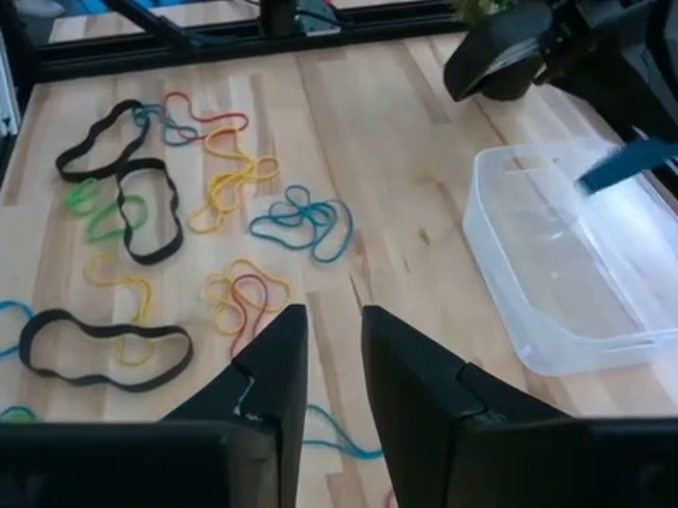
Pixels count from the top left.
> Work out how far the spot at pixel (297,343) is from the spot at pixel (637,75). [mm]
255 millimetres
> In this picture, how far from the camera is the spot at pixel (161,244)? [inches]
17.7 inches
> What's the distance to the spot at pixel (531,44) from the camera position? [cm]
23.0 centimetres
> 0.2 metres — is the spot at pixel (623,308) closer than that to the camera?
No
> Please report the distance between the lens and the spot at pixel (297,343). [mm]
85 millimetres
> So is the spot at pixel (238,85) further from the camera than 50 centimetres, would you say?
Yes
